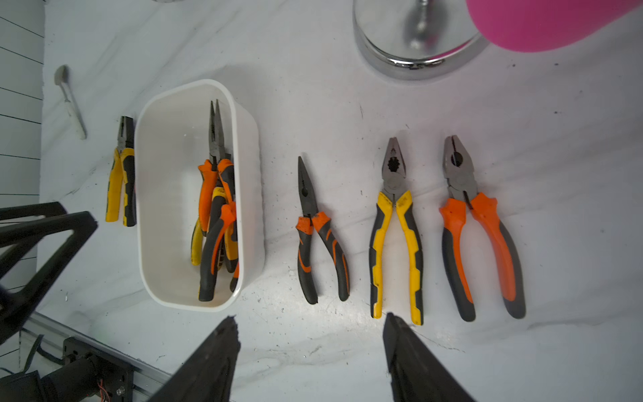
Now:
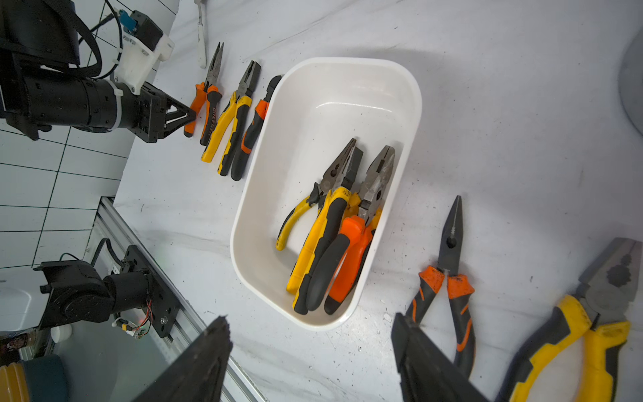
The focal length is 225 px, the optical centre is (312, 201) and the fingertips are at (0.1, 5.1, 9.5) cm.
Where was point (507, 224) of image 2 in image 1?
[335, 162]
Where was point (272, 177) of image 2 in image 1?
[166, 204]
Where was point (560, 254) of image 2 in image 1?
[369, 167]
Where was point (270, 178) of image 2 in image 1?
[164, 206]
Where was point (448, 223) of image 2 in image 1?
[299, 179]
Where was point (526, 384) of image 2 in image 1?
[377, 266]
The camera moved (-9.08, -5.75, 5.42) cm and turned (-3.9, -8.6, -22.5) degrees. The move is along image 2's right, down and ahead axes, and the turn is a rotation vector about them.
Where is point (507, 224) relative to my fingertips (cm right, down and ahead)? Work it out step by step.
In image 1: (335, 162)
Lens distortion: small
Corrected for the turn = (335, 162) rotated by (3.9, 8.6, 22.5) degrees = (387, 164)
Shift in x = 387 - 507 = -120 px
Pixels from centre = 387 - 312 = 75 px
Depth = (focal length * move right - pixels from centre * move ahead) / shift = (225 * (-9.08) - 75 * 5.42) / (-120) = (-2043 - 406.5) / (-120) = -2449.5 / (-120) = 20.4 cm
Right of the camera = (x - centre x) * depth / focal length = (507 - 312) * 20.4 / 225 = 17.7 cm
Down from the camera = (y - centre y) * depth / focal length = (224 - 201) * 20.4 / 225 = 2.1 cm
Offset = (right, down, depth) - fingertips = (17.7, 2.1, 20.4) - (0.1, 5.1, 9.5) = (17.6, -3.0, 10.9) cm
Between the fingers? no
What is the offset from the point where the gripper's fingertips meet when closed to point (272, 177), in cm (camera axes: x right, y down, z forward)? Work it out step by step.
In image 1: (166, 204)
Lens distortion: small
Corrected for the turn = (166, 204) rotated by (3.9, 8.6, 22.5) degrees = (220, 143)
Shift in x = 220 - 272 = -52 px
Pixels from centre = 220 - 312 = -92 px
Depth = (focal length * move right - pixels from centre * move ahead) / shift = (225 * (-9.08) - (-92) * 5.42) / (-52) = (-2043 - (-498.64)) / (-52) = -1544.36 / (-52) = 29.7 cm
Right of the camera ~ -5.2 cm
Down from the camera ~ -3.0 cm
Offset = (right, down, depth) - fingertips = (-5.2, -3.0, 29.7) - (0.1, 5.1, 9.5) = (-5.3, -8.1, 20.2) cm
Between the fingers? no
